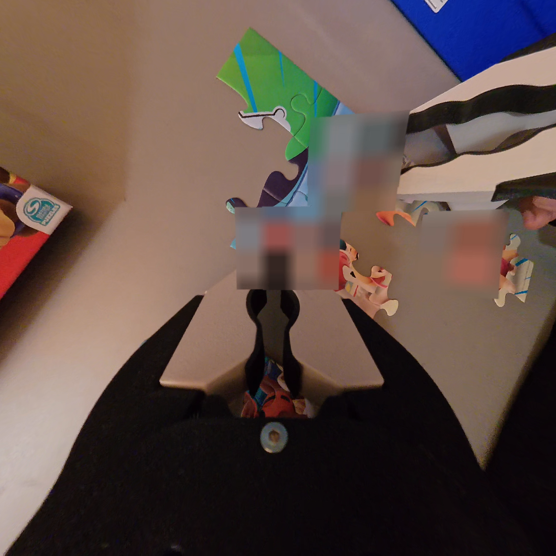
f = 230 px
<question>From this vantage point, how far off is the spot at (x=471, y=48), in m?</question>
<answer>0.178 meters</answer>
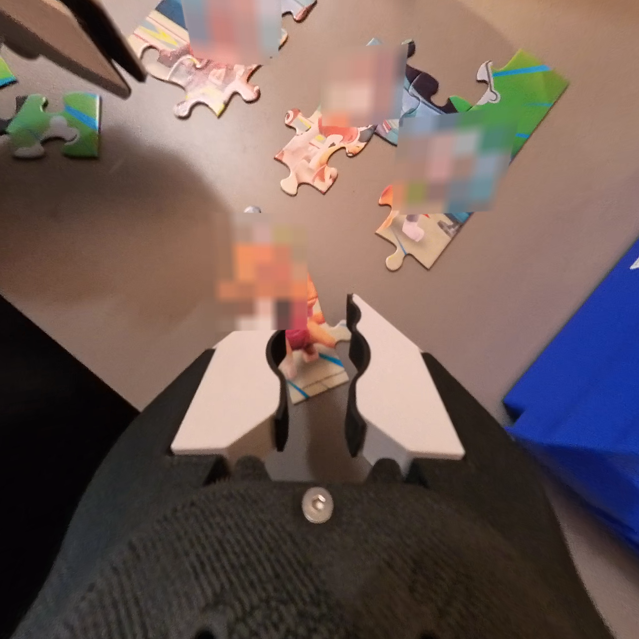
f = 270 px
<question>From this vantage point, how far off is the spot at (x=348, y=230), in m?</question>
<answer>0.184 meters</answer>
